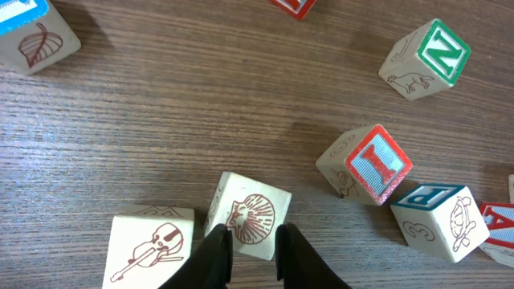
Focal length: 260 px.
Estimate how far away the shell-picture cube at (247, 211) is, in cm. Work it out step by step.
True span ≈ 3.0 cm
Opposite edges: (236, 250), (257, 181)
Span in pixels = √((257 − 236)² + (250 − 181)²) = 72 px
Distance from the camera = focal length × true span ÷ span in pixels = 260 × 3.0 ÷ 72 = 10.8 cm
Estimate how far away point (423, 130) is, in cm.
18.1
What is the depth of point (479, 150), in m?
0.19
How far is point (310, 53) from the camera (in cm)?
16.1
